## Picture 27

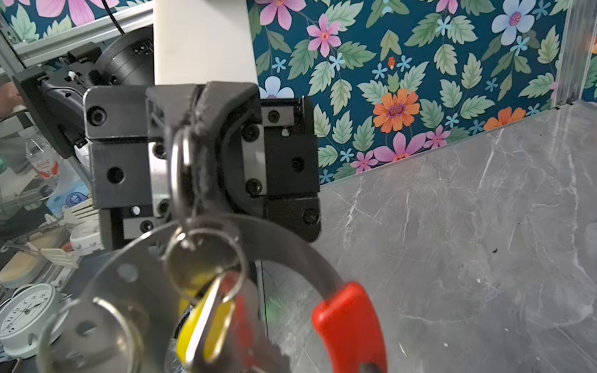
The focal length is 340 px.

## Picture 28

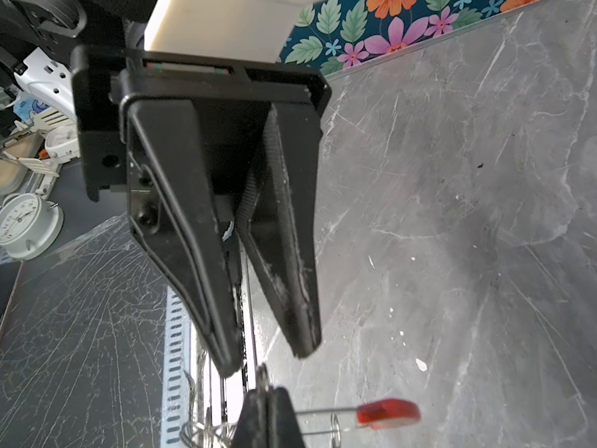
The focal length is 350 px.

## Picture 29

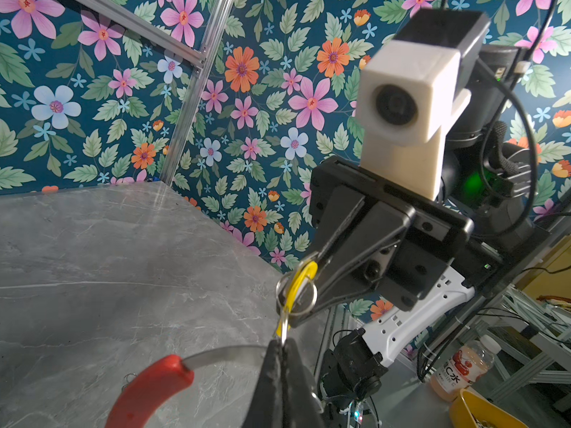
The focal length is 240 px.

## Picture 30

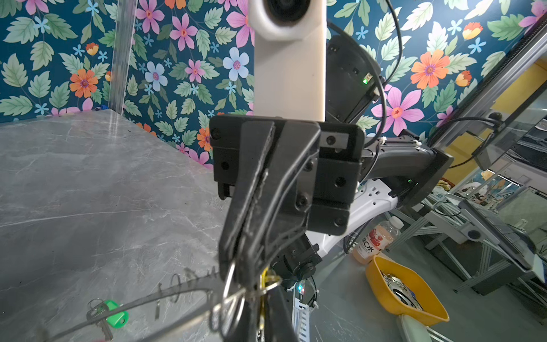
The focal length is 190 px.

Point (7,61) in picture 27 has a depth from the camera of 21.4in.
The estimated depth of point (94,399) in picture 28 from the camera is 18.5in.
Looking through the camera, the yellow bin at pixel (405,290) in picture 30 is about 26.4in away.
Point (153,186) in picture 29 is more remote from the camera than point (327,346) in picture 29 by 7.7in.
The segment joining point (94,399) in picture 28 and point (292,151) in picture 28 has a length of 19.7in.
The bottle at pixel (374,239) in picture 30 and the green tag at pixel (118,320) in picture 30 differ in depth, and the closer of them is the green tag.
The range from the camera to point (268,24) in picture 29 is 27.2in.
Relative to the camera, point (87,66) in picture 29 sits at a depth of 20.5in.
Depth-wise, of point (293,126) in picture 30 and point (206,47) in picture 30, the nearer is point (293,126) in picture 30.
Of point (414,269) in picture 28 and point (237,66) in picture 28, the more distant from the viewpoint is point (414,269) in picture 28.
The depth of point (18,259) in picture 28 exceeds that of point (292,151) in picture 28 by 18.8in.
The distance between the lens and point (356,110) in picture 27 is 28.8in.
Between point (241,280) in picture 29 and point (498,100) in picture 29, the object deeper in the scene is point (241,280) in picture 29.
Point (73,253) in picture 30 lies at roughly 13.1in from the camera.
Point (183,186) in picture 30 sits 22.8in from the camera.
